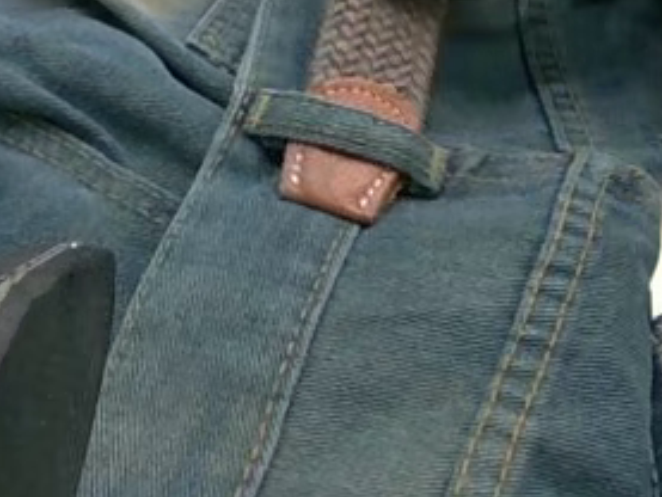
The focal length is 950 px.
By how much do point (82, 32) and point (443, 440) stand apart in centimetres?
15.4

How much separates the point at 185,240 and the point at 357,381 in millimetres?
59

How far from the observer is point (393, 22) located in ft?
0.90

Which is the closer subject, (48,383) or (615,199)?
(48,383)

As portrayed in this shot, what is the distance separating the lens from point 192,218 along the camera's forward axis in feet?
0.83

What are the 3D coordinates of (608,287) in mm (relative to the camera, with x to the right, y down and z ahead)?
(73, 10, 246)

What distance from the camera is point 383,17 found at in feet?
0.90

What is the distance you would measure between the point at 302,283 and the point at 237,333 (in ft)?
0.07

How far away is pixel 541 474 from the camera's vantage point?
0.22 m

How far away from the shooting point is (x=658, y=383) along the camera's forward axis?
0.788 ft

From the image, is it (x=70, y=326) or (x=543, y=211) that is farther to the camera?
(x=543, y=211)

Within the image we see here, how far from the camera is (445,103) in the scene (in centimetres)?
28.9

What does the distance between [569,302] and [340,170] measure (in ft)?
0.23

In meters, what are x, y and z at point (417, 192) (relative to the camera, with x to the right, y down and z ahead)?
(0.024, -0.016, 0.266)

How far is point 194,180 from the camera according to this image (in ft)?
0.85

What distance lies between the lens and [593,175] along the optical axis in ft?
0.87

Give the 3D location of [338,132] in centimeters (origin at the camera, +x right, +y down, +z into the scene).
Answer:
(0.2, -3.2, 26.0)

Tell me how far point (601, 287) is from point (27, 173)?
157 millimetres

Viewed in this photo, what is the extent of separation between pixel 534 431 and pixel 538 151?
0.09 metres

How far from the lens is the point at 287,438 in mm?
226
